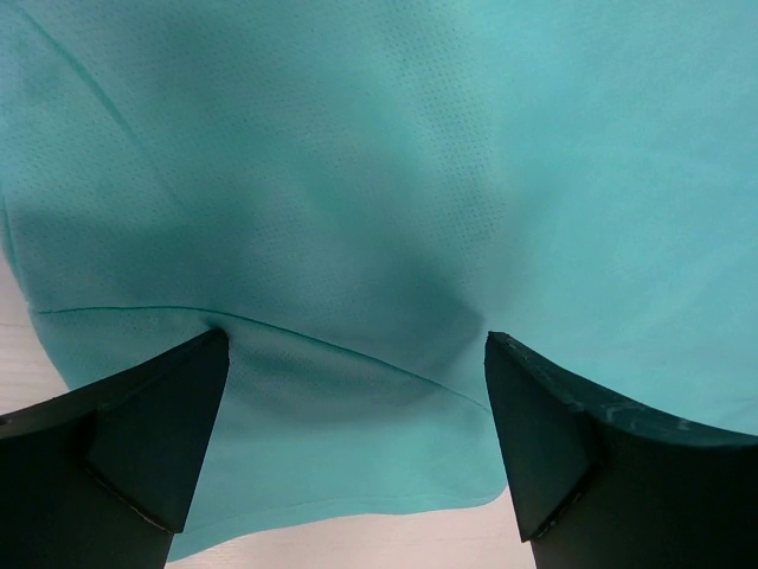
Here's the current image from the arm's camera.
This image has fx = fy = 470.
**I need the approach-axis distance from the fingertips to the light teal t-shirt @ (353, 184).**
2.1 centimetres.

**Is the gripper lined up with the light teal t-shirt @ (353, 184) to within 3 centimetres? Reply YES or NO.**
NO.

